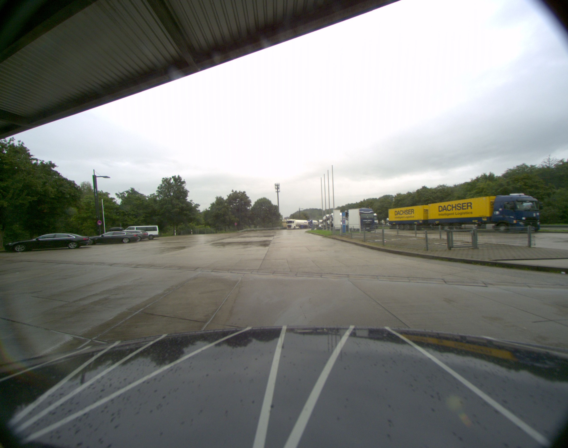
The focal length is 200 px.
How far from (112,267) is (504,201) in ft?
107

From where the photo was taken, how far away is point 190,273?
7.16 metres

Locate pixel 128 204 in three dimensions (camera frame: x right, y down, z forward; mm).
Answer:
(-30387, -4176, 38728)

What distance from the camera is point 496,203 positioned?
21119 mm

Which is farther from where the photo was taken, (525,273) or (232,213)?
(232,213)

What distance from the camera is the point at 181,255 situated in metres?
11.8

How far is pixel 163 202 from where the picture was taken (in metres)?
40.1

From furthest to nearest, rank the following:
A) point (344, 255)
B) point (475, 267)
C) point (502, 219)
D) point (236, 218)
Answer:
1. point (236, 218)
2. point (502, 219)
3. point (344, 255)
4. point (475, 267)

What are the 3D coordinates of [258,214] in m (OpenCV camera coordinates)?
(-8.81, -3.81, 65.58)

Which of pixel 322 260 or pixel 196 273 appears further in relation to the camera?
pixel 322 260

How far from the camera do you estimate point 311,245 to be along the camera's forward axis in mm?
14708

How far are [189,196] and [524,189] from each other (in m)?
63.2

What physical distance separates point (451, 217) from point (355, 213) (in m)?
13.3

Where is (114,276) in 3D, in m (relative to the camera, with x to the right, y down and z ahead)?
(-6.19, 1.81, 7.24)

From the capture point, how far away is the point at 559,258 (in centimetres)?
699

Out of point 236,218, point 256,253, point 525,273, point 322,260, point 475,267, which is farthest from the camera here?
point 236,218

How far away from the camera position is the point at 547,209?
3064 centimetres

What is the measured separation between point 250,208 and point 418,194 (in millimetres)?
47079

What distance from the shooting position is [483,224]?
22482 millimetres

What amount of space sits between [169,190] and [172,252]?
3435 cm

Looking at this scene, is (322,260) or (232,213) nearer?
(322,260)

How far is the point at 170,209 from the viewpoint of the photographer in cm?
4041

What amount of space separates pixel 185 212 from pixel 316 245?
35.9m
